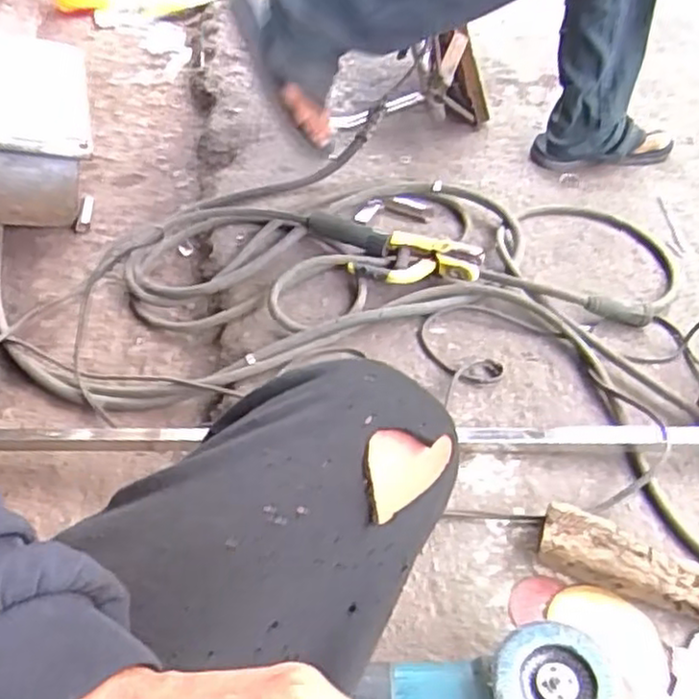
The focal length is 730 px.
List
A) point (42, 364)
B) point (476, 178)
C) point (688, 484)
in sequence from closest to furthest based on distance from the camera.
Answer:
point (688, 484)
point (42, 364)
point (476, 178)

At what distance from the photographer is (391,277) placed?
1.00 meters

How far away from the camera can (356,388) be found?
0.42 meters

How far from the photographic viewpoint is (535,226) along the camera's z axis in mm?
1167

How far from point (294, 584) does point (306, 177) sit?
91.0 centimetres

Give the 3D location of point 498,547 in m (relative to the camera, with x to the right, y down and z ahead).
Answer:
(0.149, 0.198, 0.728)

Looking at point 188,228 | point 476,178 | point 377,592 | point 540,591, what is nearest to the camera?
point 377,592

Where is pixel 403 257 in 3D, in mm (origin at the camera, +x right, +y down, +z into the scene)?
(76, -128, 1014)

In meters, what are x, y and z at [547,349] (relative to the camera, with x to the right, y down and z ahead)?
(0.255, -0.001, 0.938)

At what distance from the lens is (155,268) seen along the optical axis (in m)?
1.12

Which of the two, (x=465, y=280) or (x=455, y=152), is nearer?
(x=465, y=280)

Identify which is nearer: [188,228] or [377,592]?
[377,592]

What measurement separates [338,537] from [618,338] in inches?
28.24

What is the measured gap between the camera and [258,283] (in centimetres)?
101.2

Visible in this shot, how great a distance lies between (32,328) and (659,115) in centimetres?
134.5

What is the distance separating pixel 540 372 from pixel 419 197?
0.38 meters

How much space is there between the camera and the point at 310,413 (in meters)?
0.40

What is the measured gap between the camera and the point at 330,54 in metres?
0.97

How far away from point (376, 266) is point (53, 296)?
1.544 ft

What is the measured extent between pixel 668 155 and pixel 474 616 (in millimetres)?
1053

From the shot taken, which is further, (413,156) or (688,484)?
(413,156)

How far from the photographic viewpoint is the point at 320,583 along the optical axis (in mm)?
370

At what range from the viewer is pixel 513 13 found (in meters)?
1.75
